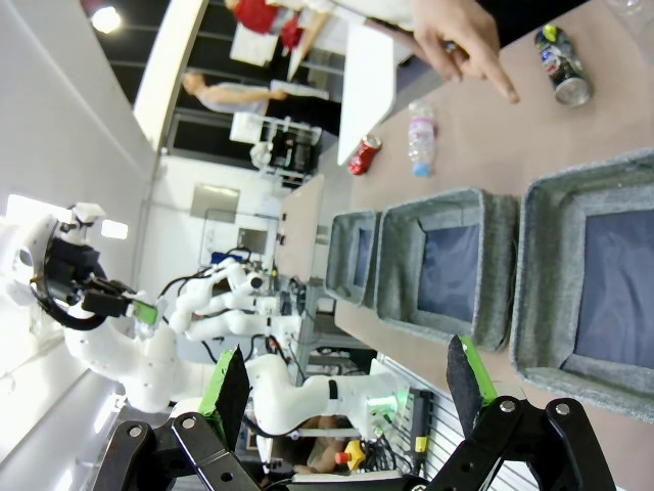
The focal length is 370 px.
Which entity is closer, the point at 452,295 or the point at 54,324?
the point at 452,295

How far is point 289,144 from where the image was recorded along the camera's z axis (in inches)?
206.98

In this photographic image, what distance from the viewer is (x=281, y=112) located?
3659mm

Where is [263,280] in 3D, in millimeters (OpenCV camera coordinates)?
(-348, 149, 2096)

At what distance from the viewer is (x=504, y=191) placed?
52.1 cm

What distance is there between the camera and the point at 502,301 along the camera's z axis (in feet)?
1.499

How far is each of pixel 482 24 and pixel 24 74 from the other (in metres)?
2.411

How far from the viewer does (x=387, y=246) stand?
28.32 inches

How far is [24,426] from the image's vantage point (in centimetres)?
174.6

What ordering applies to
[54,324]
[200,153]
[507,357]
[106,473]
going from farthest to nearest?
[200,153] > [54,324] > [507,357] > [106,473]

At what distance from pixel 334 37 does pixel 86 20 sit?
1.971m

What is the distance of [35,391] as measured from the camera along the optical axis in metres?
1.993

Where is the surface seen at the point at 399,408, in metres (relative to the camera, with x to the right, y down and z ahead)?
(0.202, 0.419, 0.947)

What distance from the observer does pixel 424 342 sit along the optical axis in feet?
2.221

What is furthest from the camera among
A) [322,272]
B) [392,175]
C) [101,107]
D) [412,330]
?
[101,107]

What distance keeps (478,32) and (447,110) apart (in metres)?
0.390

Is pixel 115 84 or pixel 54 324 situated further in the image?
pixel 115 84

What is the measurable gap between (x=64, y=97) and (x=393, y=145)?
263.9 cm

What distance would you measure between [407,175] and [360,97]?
1003 millimetres

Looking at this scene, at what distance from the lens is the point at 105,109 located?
3.116m

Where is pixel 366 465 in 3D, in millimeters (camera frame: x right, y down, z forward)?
(131, 664, 1045)

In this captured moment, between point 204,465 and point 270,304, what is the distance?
2.166m

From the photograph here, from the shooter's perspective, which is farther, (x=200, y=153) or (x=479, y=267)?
(x=200, y=153)
